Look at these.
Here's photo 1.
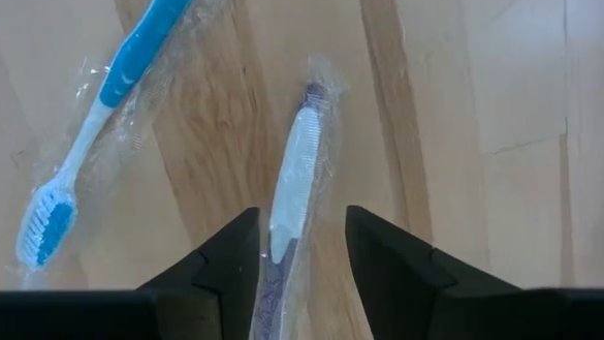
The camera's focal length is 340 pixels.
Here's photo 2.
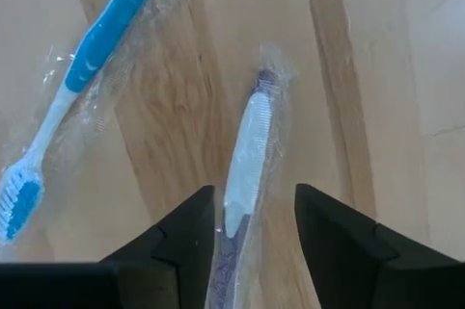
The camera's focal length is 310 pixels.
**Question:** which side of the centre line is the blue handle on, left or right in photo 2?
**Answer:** left

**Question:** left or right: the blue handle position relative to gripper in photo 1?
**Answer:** left

